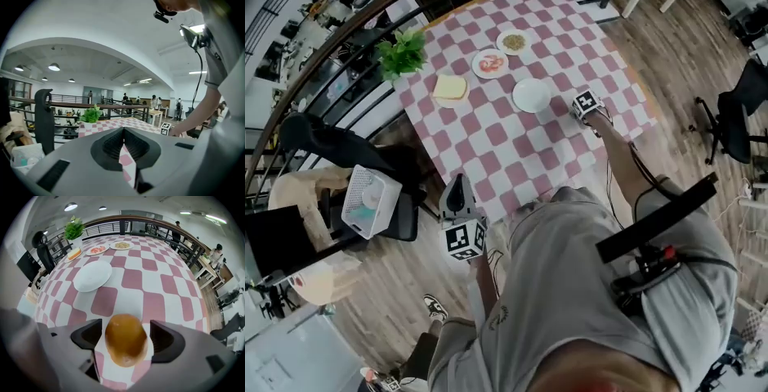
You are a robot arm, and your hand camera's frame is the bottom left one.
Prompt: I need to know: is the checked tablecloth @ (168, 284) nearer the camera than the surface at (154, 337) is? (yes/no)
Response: no

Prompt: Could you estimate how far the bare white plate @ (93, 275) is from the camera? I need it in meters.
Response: Its depth is about 0.193m.

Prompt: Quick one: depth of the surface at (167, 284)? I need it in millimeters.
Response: 172mm from the camera.

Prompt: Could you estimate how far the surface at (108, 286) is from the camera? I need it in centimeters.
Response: I'd say 17.3cm.

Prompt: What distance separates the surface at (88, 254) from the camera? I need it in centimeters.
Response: It's about 26.5cm away.

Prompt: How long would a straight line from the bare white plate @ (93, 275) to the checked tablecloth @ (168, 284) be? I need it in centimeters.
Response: Just about 27.6cm.

